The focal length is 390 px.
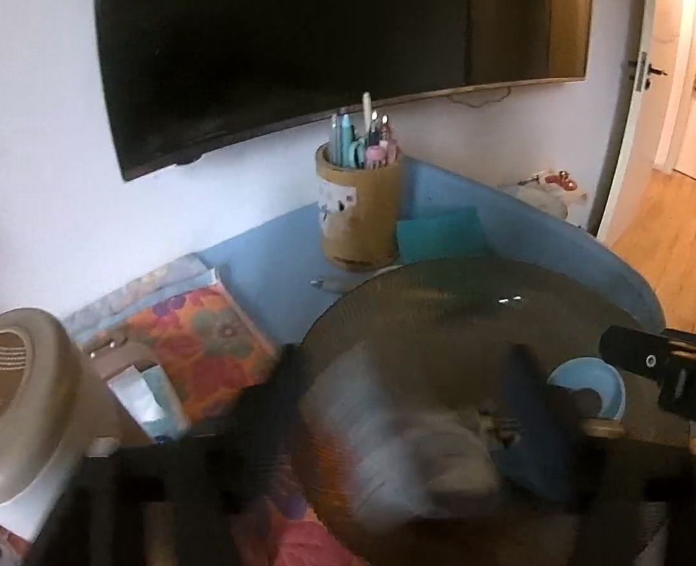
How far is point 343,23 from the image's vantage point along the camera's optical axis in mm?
322

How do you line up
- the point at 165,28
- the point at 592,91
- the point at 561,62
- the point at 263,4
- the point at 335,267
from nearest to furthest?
1. the point at 165,28
2. the point at 263,4
3. the point at 335,267
4. the point at 561,62
5. the point at 592,91

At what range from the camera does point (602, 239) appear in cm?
148.4

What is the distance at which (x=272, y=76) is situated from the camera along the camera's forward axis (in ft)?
1.029

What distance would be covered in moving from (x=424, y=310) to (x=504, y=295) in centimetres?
7.3

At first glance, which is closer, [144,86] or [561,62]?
[144,86]

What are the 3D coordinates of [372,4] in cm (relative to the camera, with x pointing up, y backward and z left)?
(28.5, -32.6, -1.7)

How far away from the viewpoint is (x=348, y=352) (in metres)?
0.276

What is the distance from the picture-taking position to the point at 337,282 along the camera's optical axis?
0.420 m

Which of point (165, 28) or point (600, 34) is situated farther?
point (600, 34)

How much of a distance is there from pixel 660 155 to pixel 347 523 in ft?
11.930

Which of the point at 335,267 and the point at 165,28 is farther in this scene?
the point at 335,267

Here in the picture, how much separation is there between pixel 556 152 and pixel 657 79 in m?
0.794

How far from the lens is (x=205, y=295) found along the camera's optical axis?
0.391 m

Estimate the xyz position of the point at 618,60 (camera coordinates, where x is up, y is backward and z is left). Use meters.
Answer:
(0.844, -1.032, -1.014)

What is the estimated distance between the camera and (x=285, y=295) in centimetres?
40.6

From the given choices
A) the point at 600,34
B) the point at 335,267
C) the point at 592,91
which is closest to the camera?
the point at 335,267

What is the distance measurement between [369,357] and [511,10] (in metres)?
0.550

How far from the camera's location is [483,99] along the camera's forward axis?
2.173 ft

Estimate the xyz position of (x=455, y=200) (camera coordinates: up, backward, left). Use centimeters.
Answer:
(9.7, -43.9, -12.6)

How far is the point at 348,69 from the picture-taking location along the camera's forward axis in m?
0.356

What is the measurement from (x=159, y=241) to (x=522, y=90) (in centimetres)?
78.5

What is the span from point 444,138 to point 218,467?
69.1cm
